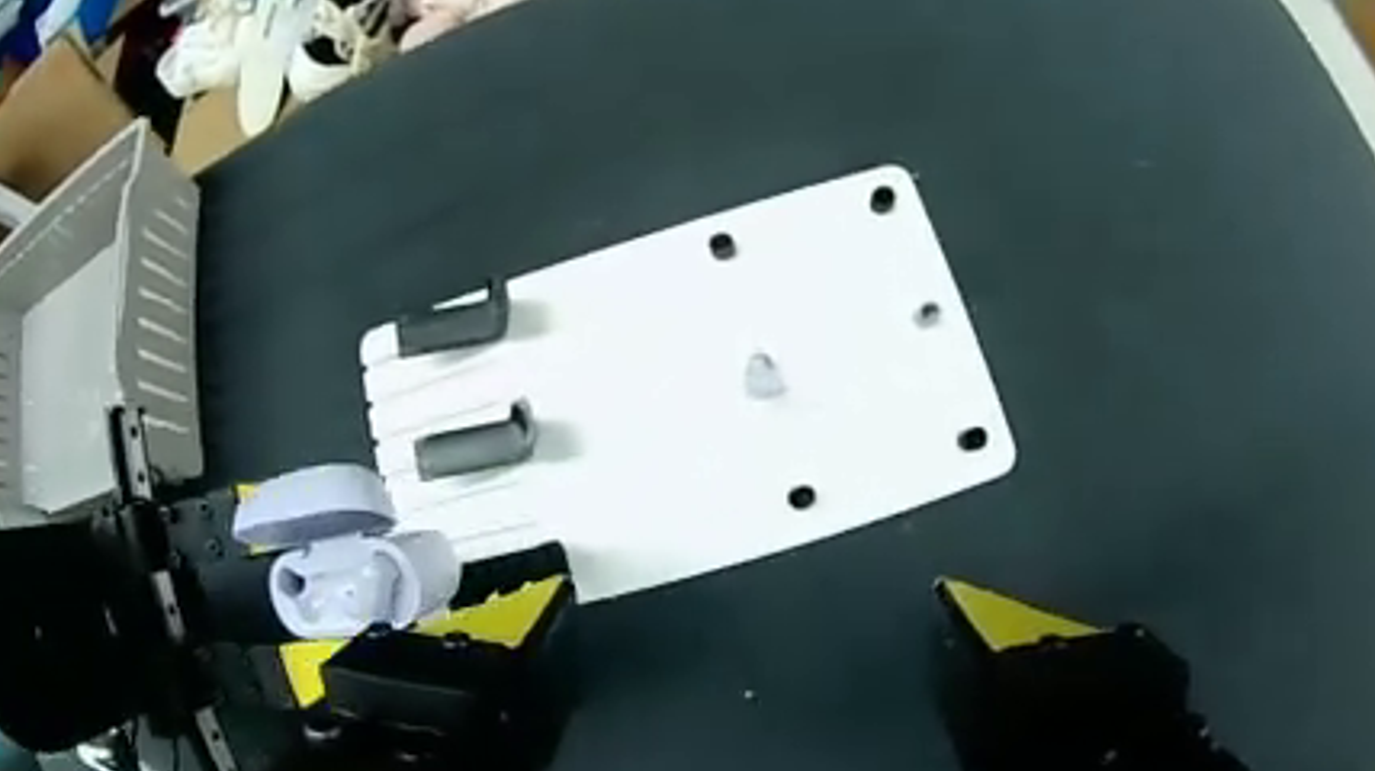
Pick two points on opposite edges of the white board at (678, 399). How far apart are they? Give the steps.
Actual size: about 15.8 cm
Edge pixels: (628, 242), (730, 563)
Size in the image = sqrt((730 - 628)^2 + (563 - 242)^2) = 337 px
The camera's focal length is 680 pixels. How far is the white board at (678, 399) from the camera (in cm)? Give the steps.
Depth = focal length * actual size / size in the image = 680 * 15.8 / 337 = 31.9 cm
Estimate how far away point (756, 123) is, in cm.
34.7
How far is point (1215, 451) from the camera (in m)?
0.29
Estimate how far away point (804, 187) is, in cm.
33.6
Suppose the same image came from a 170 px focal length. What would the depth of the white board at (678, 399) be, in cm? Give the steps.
Depth = focal length * actual size / size in the image = 170 * 15.8 / 337 = 8.0 cm
